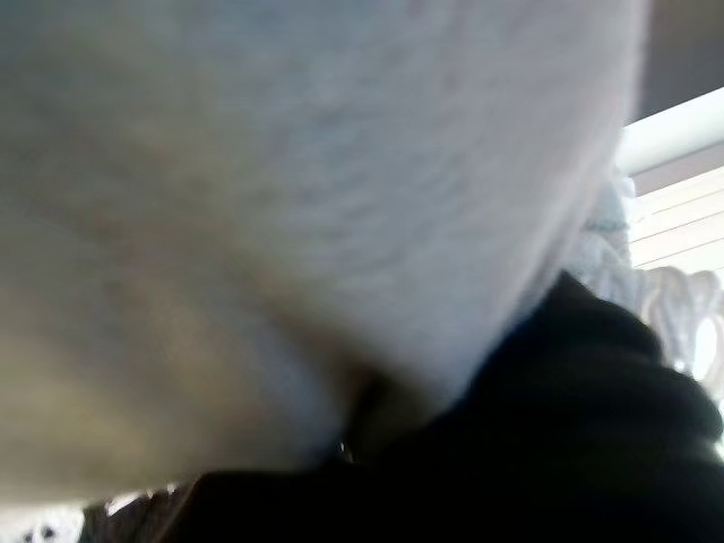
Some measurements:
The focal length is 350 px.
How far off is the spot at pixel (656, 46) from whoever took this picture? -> That's 49.6cm.
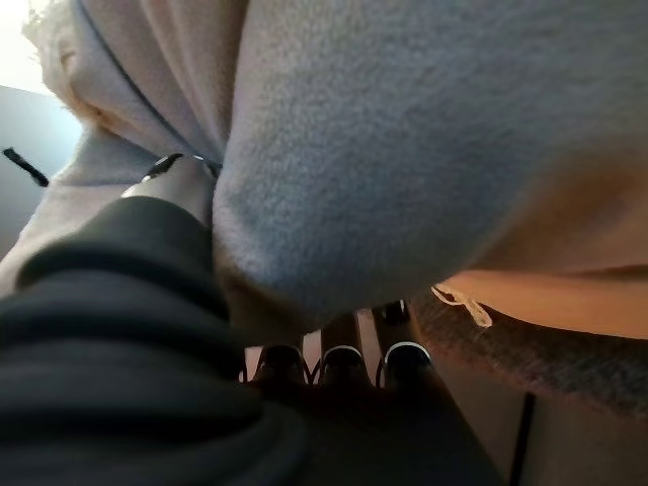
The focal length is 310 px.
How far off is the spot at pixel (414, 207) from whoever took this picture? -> That's 6.9cm.
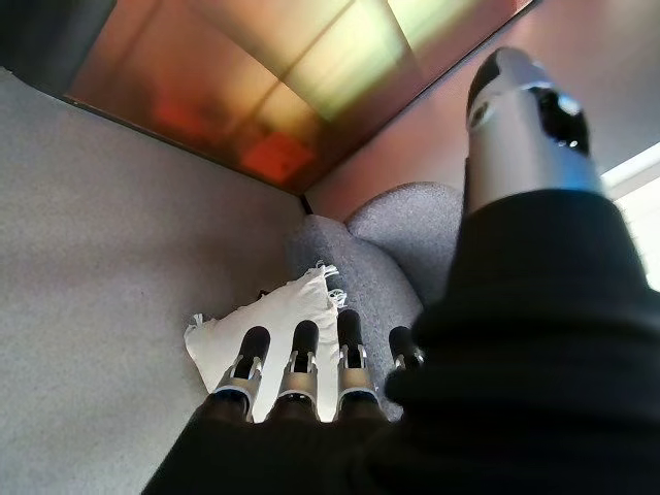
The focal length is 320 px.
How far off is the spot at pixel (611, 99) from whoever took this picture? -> That's 111.5cm.
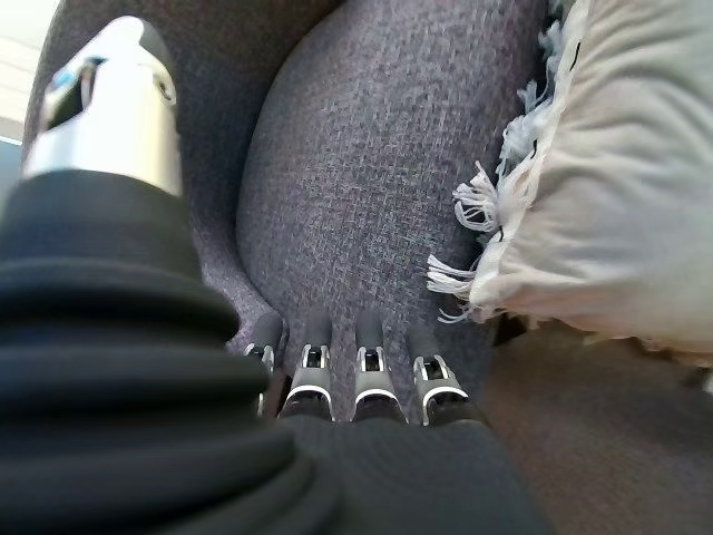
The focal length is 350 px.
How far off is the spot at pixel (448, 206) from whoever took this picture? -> That's 31.1cm.
